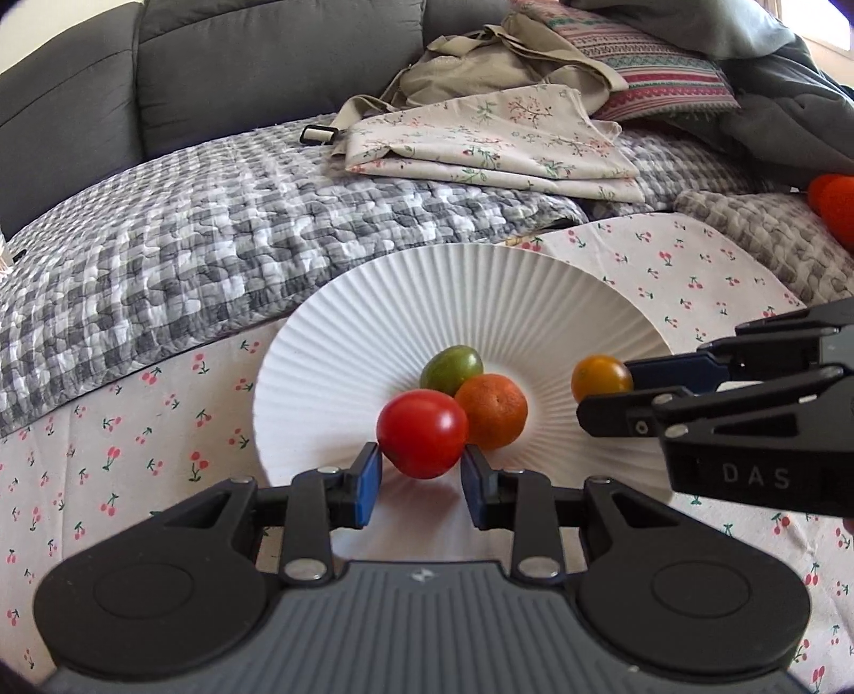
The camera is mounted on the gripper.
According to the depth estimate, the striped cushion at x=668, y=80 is 396 mm from the camera.
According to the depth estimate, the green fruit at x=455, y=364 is 203 mm from the camera.
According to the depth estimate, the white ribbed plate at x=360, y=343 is 224 mm from the camera.
